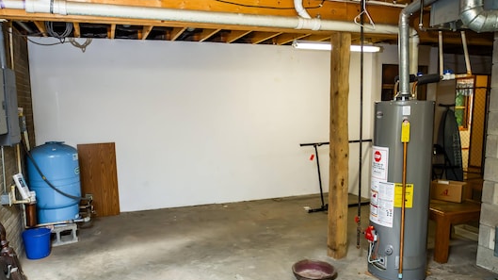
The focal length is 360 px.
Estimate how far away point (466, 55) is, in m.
3.002
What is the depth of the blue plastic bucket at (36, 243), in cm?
360.9
